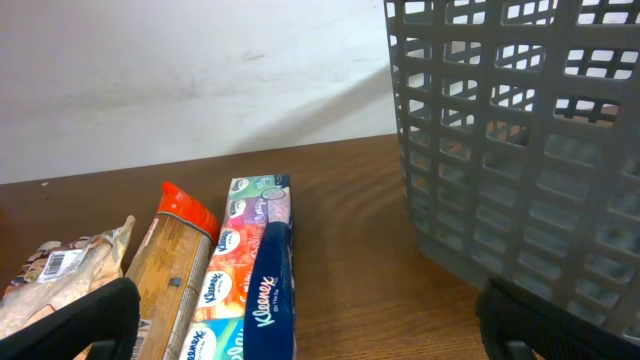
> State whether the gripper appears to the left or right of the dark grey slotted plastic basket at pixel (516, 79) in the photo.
left
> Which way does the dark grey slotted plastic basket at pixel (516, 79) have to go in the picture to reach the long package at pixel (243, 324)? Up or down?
down
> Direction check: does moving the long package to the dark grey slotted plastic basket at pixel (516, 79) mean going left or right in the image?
right
